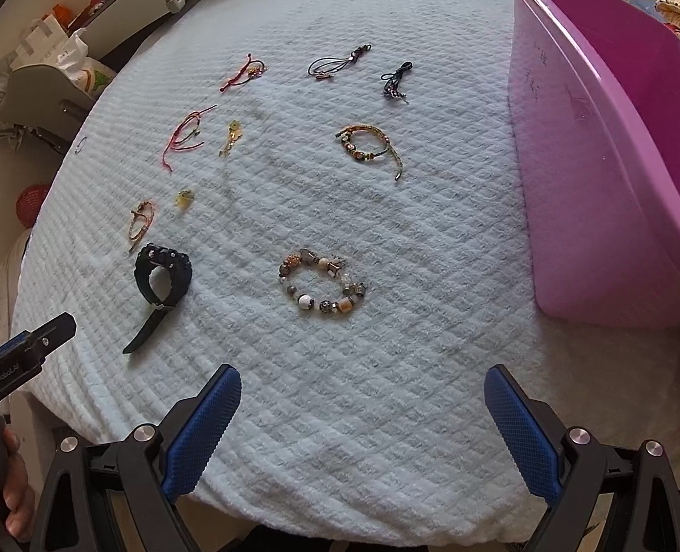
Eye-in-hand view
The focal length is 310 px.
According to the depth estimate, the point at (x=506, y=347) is 0.216 m from the camera.
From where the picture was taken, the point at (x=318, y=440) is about 0.224 m away.
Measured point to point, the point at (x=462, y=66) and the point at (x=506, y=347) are 0.365 m apart.
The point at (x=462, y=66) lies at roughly 0.324 m from the camera.
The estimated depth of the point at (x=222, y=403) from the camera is 0.104 m.
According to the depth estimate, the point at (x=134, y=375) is 0.282 m from the camera.
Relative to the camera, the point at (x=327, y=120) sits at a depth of 0.330 m.
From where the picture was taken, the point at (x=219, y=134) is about 0.369 m away.
